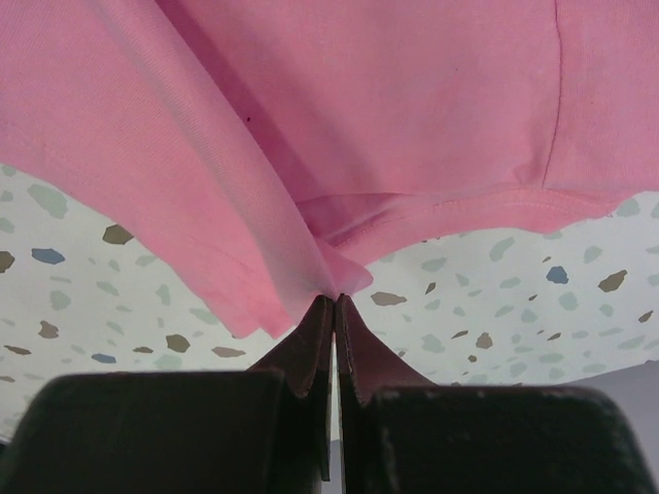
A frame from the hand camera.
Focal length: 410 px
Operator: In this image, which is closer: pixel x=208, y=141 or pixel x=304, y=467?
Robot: Pixel x=304, y=467.
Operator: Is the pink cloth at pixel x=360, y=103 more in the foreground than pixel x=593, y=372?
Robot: Yes.
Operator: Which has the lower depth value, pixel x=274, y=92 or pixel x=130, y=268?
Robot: Pixel x=274, y=92.
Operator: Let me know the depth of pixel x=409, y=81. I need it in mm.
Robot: 160 mm.
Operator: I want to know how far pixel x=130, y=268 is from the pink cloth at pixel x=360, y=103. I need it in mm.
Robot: 154 mm.
